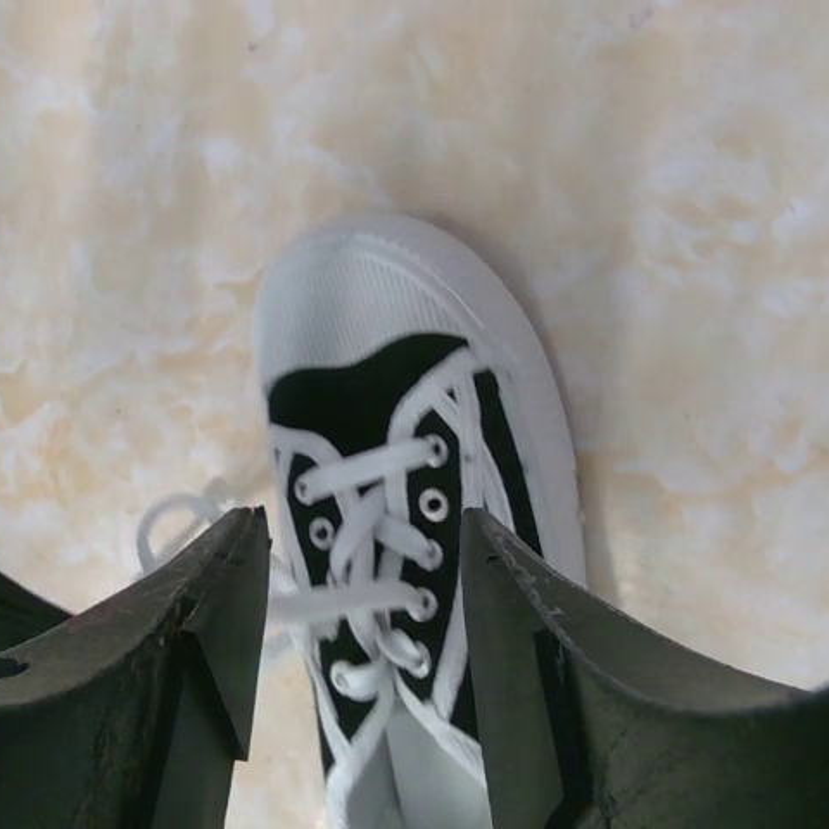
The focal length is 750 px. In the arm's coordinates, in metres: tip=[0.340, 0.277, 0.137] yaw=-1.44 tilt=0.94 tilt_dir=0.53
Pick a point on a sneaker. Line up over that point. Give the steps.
Sneaker: at (417, 415)
Going straight down, the gripper lands at: (483, 484)
Error right in the picture: about -0.021 m
Error up in the picture: about 0.019 m
Picture right, in the arm's axes = (cos(yaw), sin(yaw)) = (cos(-1.44), sin(-1.44)) = (0.130, -0.991)
Picture up, in the arm's axes = (-sin(yaw), cos(yaw)) = (0.991, 0.130)
Move = error right * picture right + error up * picture up = -0.021 * (0.130, -0.991) + 0.019 * (0.991, 0.130) = (0.016, 0.023) m
Goal = tip + move = (0.340, 0.277) + (0.016, 0.023) = (0.356, 0.300) m
Distance to move = sqrt(0.016^2 + 0.023^2) = 0.028 m
Lined up before the move (within 0.02 m)? 0.028 >= 0.02, so no
